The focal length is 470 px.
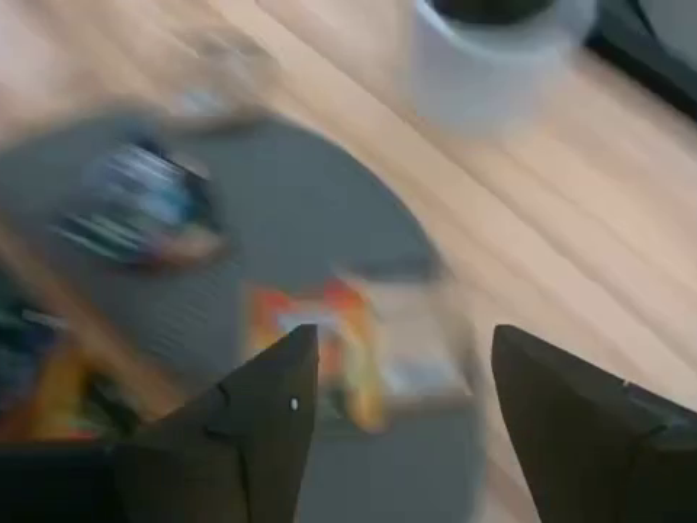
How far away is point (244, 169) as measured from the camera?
0.944ft

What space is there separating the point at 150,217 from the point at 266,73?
125mm

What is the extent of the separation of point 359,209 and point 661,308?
181mm

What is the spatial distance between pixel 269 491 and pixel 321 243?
208 millimetres

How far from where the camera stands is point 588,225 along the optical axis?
0.274 meters

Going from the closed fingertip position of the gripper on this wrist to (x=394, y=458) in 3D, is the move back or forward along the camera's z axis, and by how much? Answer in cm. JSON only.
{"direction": "forward", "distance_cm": 12.5}

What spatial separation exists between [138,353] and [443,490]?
173mm

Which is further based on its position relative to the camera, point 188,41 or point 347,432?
point 188,41

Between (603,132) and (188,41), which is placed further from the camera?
(188,41)

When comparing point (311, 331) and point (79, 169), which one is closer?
point (311, 331)

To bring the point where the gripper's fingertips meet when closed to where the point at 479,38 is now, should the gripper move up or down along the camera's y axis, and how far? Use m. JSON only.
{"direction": "up", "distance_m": 0.130}

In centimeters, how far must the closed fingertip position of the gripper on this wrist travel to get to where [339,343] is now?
14.2

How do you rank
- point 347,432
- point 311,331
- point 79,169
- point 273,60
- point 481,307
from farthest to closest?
point 273,60
point 79,169
point 481,307
point 347,432
point 311,331

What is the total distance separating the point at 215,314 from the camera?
259 millimetres

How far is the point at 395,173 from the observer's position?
0.288 meters

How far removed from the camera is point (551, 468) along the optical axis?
0.261ft

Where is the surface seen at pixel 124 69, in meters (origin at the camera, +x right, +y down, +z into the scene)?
(-0.148, -0.127, 0.316)

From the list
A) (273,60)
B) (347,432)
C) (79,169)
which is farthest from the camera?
(273,60)

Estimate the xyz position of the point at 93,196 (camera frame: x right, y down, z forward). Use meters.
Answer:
(-0.145, -0.037, 0.272)

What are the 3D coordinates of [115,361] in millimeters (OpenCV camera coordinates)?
(-94, 40, 192)

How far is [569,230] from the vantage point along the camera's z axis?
10.78 inches

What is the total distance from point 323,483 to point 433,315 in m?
0.101

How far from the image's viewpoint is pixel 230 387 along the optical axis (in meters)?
0.073

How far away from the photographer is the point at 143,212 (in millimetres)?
263

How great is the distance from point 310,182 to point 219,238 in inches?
2.45

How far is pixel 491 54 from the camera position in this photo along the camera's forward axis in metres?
0.230

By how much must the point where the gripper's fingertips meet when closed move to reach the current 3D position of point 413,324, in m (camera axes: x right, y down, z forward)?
(0.020, 0.014, 0.140)
